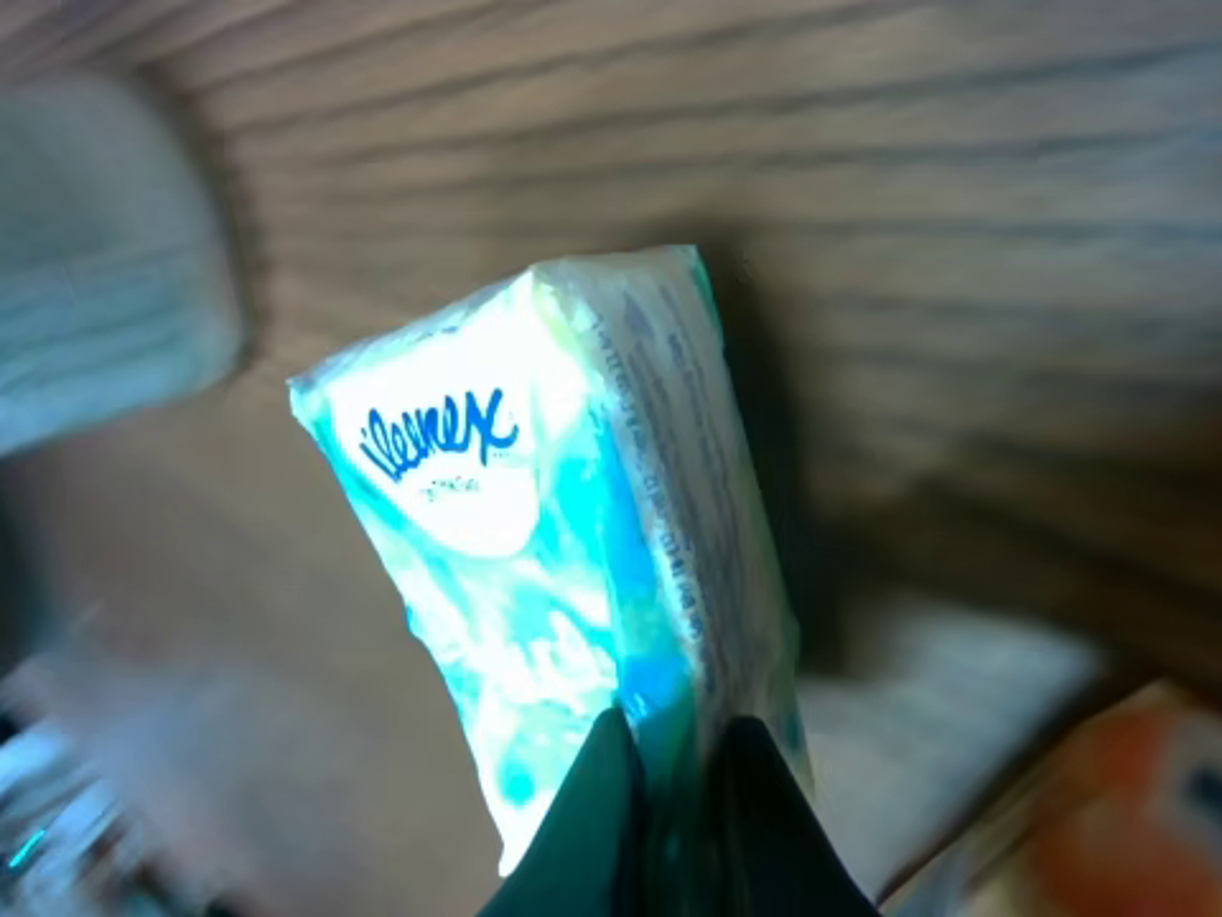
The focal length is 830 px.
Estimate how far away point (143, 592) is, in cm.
30.8
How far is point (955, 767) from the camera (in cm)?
10.7
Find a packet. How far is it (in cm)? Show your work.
Position in the image: (523, 424)
Edges: (481, 290), (660, 802)
Span in pixels = sqrt((660 - 481)**2 + (802 - 290)**2) = 542 px
Actual span ~ 5.2 cm
Distance from the camera = focal length * actual span / span in pixels = 830 * 5.2 / 542 = 8.0 cm
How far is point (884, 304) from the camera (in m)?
0.089
